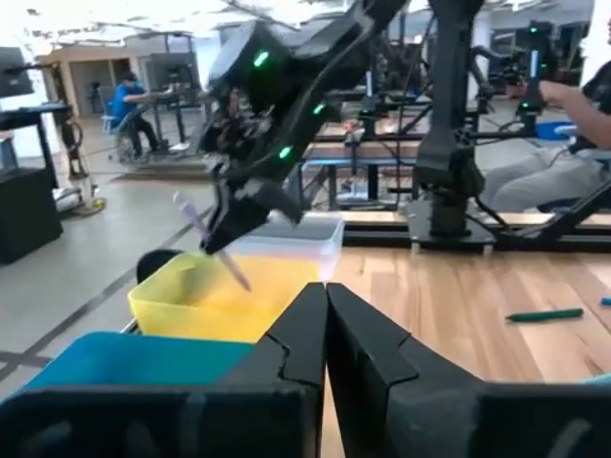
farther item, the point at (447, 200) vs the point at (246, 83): The point at (447, 200).
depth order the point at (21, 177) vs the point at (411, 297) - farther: The point at (21, 177).
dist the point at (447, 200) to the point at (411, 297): 198 millimeters.
